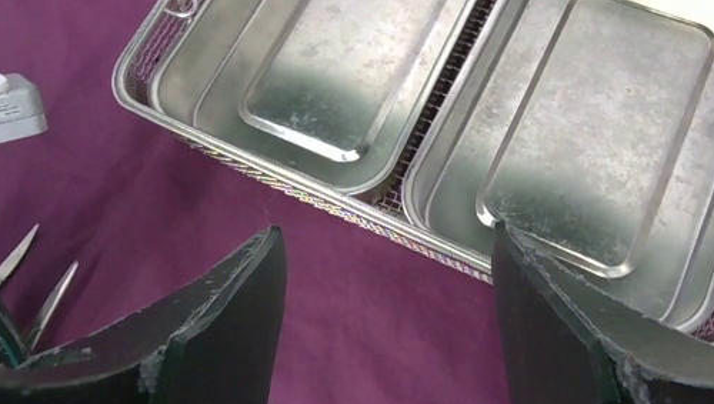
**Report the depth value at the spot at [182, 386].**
Along the camera's viewing axis, the spot at [182, 386] is 8.0 cm out.

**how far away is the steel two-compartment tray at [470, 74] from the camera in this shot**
In camera coordinates, the steel two-compartment tray at [470, 74] has a depth of 34.4 cm.

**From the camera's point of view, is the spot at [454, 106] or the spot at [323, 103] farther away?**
Out of the spot at [323, 103] and the spot at [454, 106], the one further from the camera is the spot at [323, 103].

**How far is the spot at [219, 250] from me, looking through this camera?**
The camera sees the spot at [219, 250] at a depth of 37.9 cm.

